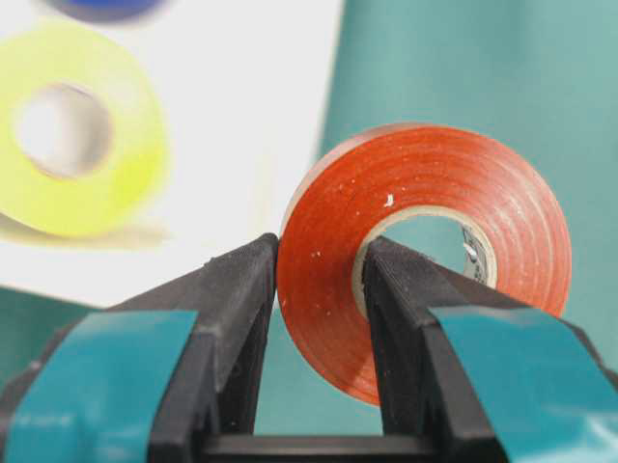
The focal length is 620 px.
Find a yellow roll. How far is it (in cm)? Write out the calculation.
Pixel: (61, 53)
Endpoints: (83, 28), (83, 235)
Apparent size = 235 - 28 = 207 px
Real size ≈ 7.5 cm
Distance = focal length × real size / apparent size = 620 × 7.5 / 207 = 22.5 cm
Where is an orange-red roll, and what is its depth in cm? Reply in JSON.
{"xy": [400, 168], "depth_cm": 13.5}
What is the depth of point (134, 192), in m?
0.231
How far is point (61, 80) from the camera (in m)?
0.218
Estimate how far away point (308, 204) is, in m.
0.136
